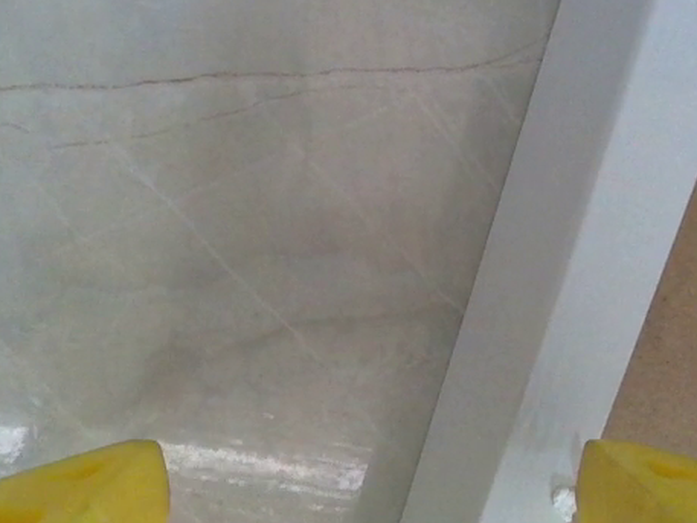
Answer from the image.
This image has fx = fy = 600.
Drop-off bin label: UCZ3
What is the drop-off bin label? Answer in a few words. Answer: UCZ3
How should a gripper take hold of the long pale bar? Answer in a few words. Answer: Grip across its narrow width.
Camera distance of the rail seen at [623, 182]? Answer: 8.7 centimetres
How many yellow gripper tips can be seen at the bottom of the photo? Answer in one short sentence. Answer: There are two yellow gripper tips.
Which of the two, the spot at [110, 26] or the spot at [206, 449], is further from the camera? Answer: The spot at [206, 449]
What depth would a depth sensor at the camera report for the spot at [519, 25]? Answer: 10.2 centimetres
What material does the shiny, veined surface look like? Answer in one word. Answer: Marble
